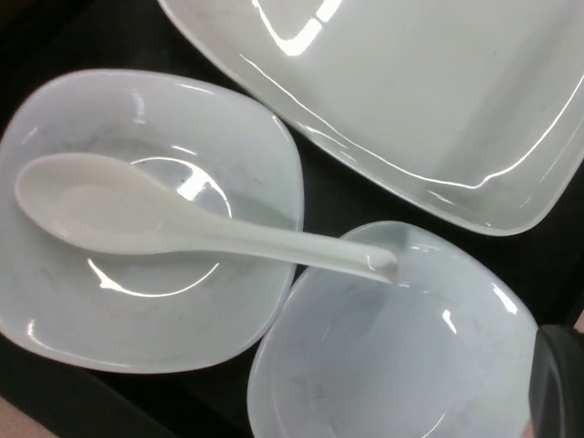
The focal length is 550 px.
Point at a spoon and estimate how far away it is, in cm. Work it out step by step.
Pixel: (101, 205)
Edge pixels: (15, 182), (394, 277)
Span in the image = sqrt((394 - 15)^2 + (277 - 182)^2) = 391 px
True span ≈ 16.0 cm
Distance = focal length * true span / span in the image = 550 * 16.0 / 391 = 22.5 cm
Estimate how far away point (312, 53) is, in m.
0.281
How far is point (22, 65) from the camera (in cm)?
24.8
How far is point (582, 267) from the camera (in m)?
0.305
